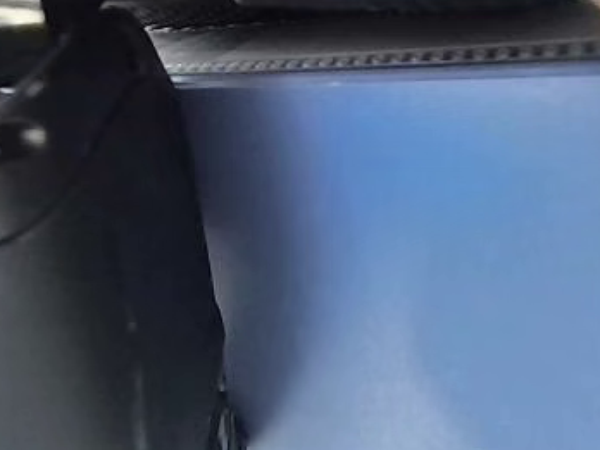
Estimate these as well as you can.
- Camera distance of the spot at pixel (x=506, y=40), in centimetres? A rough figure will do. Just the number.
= 6
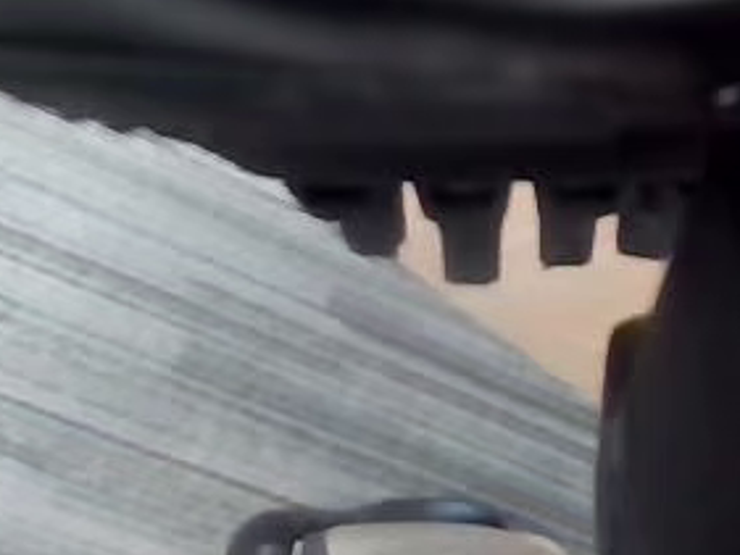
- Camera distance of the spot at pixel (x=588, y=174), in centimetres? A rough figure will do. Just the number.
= 7
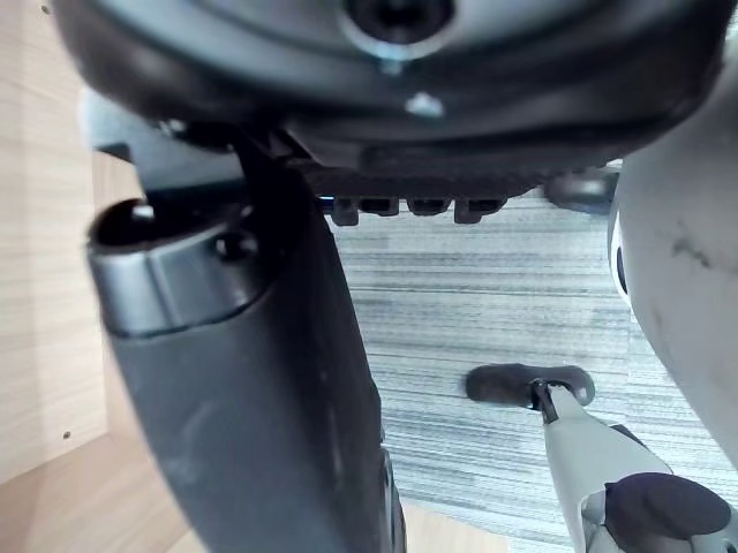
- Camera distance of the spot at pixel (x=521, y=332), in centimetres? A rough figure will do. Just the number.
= 55
